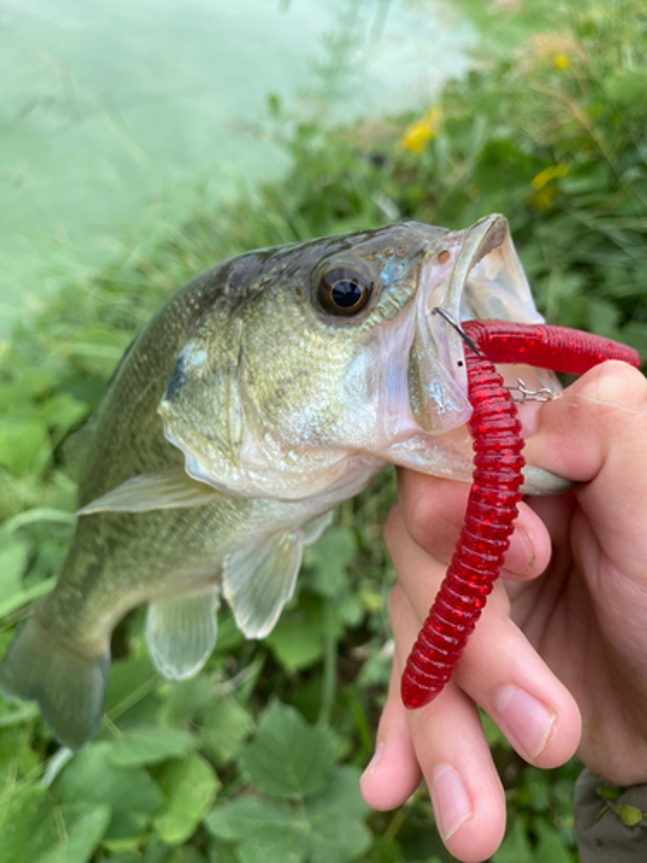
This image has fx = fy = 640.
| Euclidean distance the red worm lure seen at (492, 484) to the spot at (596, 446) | 3.1 centimetres |
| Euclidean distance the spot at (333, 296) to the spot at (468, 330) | 3.5 centimetres |
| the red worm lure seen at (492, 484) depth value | 13.0 centimetres |
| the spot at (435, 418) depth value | 14.0 centimetres |
